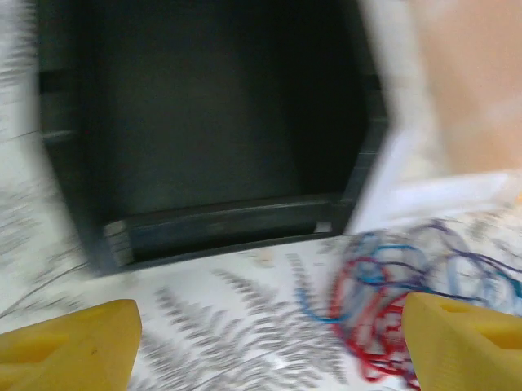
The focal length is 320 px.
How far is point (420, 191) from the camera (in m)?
0.161
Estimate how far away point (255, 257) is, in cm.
17.5
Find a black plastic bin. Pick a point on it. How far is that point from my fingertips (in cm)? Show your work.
Where the fingertips would meet: at (269, 312), depth ~ 9.4 cm
Black plastic bin: at (214, 126), depth ~ 17.9 cm
Forward = object depth - fingertip depth = 17.9 - 9.4 = 8.5 cm
Right of the fingertips ~ -2.9 cm
Down from the fingertips ~ -7.3 cm
Total distance = sqrt(forward**2 + right**2 + down**2) = sqrt(8.5**2 + (-2.9)**2 + (-7.3)**2) = 11.6 cm
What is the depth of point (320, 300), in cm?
18.1
